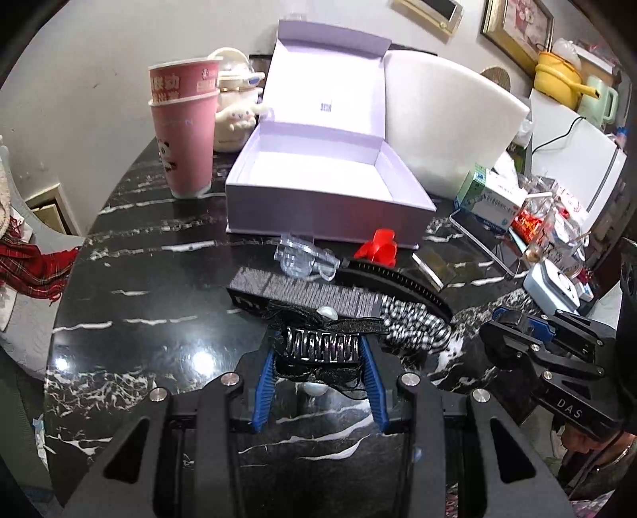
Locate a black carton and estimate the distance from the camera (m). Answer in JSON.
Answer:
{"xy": [302, 293], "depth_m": 0.175}

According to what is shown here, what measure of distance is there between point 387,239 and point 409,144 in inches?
10.24

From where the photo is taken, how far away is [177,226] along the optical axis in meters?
0.241

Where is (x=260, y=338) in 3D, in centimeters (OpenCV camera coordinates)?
(-4.3, 5.2, 17.7)

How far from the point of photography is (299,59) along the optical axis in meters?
0.336

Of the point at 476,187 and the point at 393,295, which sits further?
the point at 476,187

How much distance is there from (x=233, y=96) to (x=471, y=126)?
0.390 m

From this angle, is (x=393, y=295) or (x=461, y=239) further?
(x=461, y=239)

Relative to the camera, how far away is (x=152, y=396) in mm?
62

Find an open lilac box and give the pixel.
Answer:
[327,187]

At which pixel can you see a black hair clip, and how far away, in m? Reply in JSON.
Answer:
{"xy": [320, 346], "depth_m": 0.104}

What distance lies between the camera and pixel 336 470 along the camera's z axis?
0.119 m

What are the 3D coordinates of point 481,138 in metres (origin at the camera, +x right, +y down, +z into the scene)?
(0.278, -0.222, 0.301)

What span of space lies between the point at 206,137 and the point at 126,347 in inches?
9.17

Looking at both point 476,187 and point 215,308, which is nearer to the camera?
point 215,308

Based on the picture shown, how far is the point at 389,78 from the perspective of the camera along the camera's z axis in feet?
1.165

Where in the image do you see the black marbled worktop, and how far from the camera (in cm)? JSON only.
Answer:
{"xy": [139, 287], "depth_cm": 18.2}

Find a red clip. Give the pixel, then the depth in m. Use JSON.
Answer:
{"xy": [378, 248], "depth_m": 0.225}

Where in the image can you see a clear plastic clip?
(304, 261)

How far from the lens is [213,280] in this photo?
8.04 inches

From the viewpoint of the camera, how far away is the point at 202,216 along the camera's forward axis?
0.843 feet

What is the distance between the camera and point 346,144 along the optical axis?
38.6 cm

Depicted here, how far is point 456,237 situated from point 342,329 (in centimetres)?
29.5
